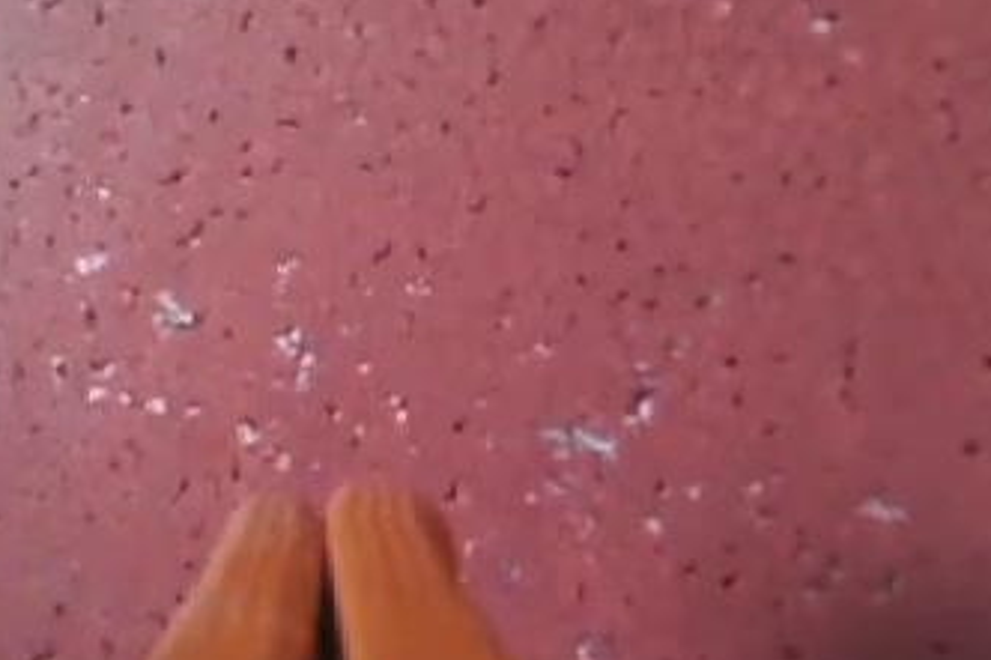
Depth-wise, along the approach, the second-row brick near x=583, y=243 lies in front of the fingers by 5.0 centimeters.
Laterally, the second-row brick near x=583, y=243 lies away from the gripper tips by 2.8 centimeters to the right.
